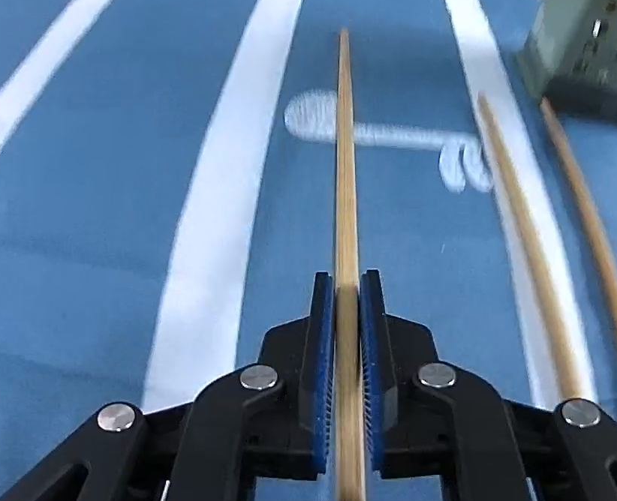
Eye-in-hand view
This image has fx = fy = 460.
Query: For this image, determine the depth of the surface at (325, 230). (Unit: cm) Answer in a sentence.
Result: In camera coordinates, the surface at (325, 230) has a depth of 18 centimetres.
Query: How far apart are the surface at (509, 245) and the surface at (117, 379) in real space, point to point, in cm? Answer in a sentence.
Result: The segment joining the surface at (509, 245) and the surface at (117, 379) has a length of 16 centimetres.
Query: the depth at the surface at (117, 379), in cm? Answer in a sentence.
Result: The distance between the lens and the surface at (117, 379) is 14 centimetres.
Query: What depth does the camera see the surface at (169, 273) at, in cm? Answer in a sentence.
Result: As far as I can tell, the surface at (169, 273) is 16 centimetres from the camera.
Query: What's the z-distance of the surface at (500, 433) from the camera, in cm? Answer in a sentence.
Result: The depth of the surface at (500, 433) is 6 centimetres.
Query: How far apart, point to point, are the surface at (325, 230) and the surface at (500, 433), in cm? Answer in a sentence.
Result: Measured point to point, the surface at (325, 230) and the surface at (500, 433) are 12 centimetres apart.
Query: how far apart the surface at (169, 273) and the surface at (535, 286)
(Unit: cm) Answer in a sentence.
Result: distance from the surface at (169, 273) to the surface at (535, 286) is roughly 14 centimetres
